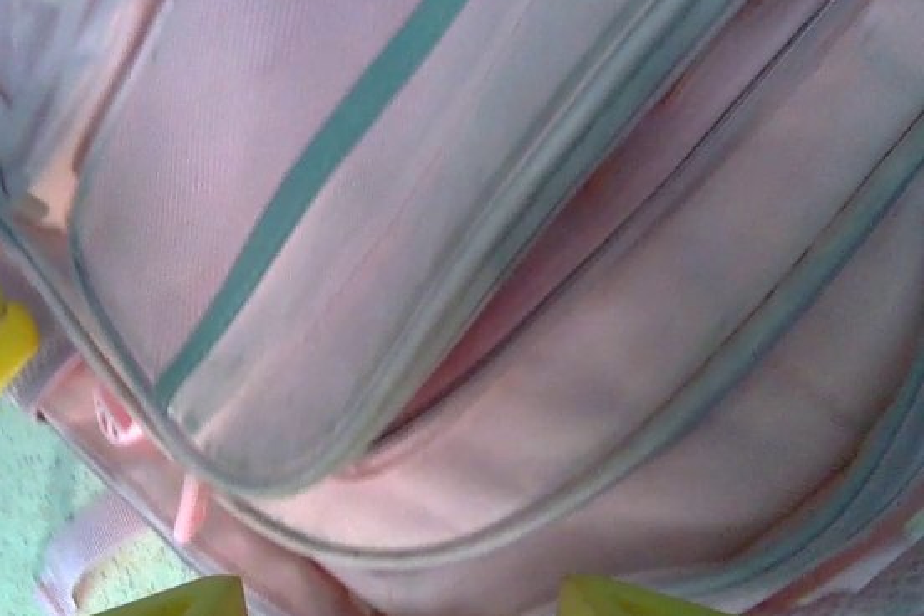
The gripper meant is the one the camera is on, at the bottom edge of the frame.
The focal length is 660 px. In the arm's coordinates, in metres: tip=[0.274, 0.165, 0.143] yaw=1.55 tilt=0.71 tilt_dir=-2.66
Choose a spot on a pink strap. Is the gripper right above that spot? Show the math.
Pink strap: at (107, 523)
Where the gripper would land: (513, 548)
Error right in the image ≈ -0.193 m
Error up in the image ≈ -0.005 m, after correcting for the viewing angle (in raw pixels, the point is above the landing spot)
Image right, in the arm's axes = (cos(yaw), sin(yaw)) = (cos(1.55), sin(1.55)) = (0.021, 1.000)
Image up, in the arm's axes = (-sin(yaw), cos(yaw)) = (-1.000, 0.021)
Move = error right × image right + error up × image up = -0.193 × (0.021, 1.000) + (-0.005) × (-1.000, 0.021) = (0.001, -0.193) m
Goal = tip + move = (0.274, 0.165) + (0.001, -0.193) = (0.275, -0.028) m
Length of the move = √(0.001² + (-0.193)²) = 0.193 m
Lined up (within 0.02 m)? 0.193 ≥ 0.02, so no
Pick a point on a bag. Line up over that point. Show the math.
Bag: at (467, 283)
Where the gripper would land: (513, 548)
Error right in the image ≈ 0.003 m
Error up in the image ≈ 0.054 m
Image right, in the arm's axes = (cos(yaw), sin(yaw)) = (cos(1.55), sin(1.55)) = (0.021, 1.000)
Image up, in the arm's axes = (-sin(yaw), cos(yaw)) = (-1.000, 0.021)
Move = error right × image right + error up × image up = 0.003 × (0.021, 1.000) + 0.054 × (-1.000, 0.021) = (-0.054, 0.004) m
Goal = tip + move = (0.274, 0.165) + (-0.054, 0.004) = (0.220, 0.169) m
Length of the move = √((-0.054)² + 0.004²) = 0.054 m
Lined up before the move (within 0.02 m)? 0.054 ≥ 0.02, so no
